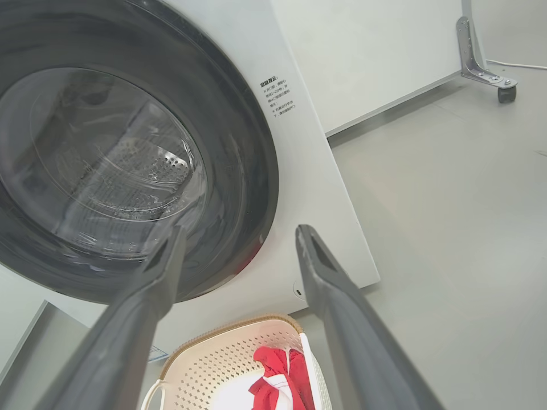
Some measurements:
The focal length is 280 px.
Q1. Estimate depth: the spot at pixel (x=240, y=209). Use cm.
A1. About 41.8 centimeters

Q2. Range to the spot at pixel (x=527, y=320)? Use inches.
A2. About 17.3 inches

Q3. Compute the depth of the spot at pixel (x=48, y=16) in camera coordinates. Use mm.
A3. About 273 millimeters

